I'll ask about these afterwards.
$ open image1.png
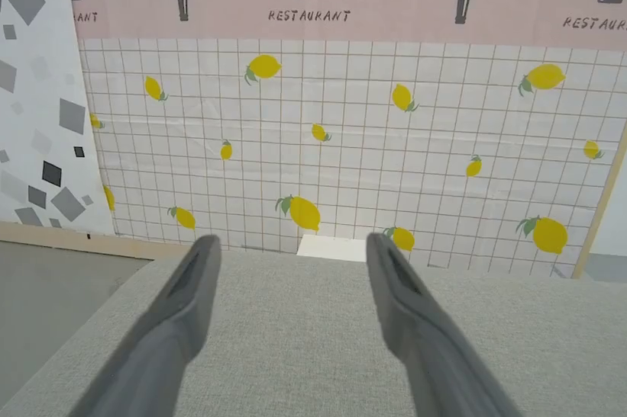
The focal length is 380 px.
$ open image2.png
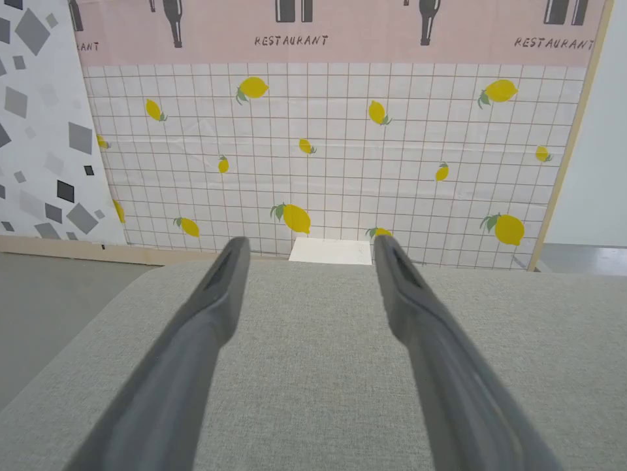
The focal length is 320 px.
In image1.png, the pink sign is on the right.
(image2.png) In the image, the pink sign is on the left.
